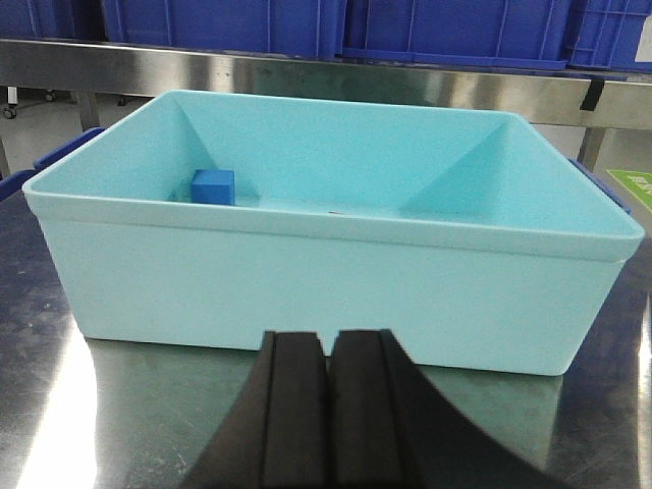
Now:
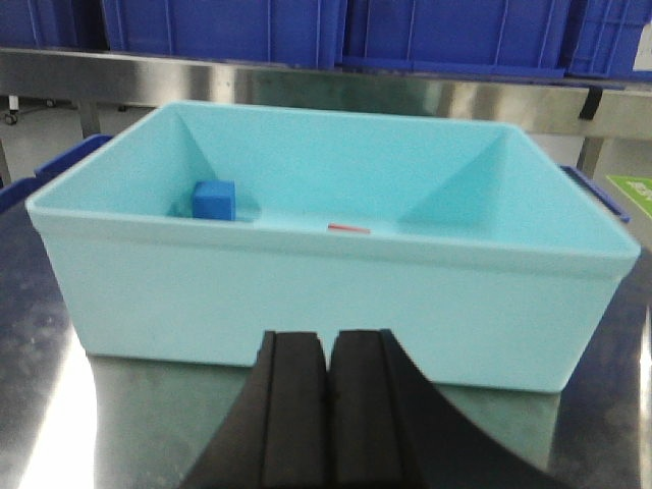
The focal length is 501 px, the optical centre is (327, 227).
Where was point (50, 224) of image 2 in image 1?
[47, 208]
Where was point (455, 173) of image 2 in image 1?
[456, 162]
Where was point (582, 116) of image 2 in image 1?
[583, 107]
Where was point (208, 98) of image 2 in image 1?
[207, 88]
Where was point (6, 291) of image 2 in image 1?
[5, 278]
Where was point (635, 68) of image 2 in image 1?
[636, 60]
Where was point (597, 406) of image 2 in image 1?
[599, 390]
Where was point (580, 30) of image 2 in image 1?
[581, 21]
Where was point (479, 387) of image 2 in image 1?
[480, 371]
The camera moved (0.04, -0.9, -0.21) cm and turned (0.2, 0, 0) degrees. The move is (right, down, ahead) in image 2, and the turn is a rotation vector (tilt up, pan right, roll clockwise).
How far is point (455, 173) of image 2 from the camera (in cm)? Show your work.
Same point in image 1: (456, 162)
Lens distortion: small
With the camera's turn undone = (456, 162) rotated by (-0.2, 0, 0) degrees = (456, 164)
Parallax in y = 164 - 173 = -9 px, too small to triangulate
Estimated depth: about 47.8 cm
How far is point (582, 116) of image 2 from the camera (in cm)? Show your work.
Same point in image 1: (583, 107)
Lens distortion: small
With the camera's turn undone = (583, 107) rotated by (-0.2, 0, 0) degrees = (583, 109)
Parallax in y = 109 - 116 = -7 px, too small to triangulate
Estimated depth: about 64.1 cm
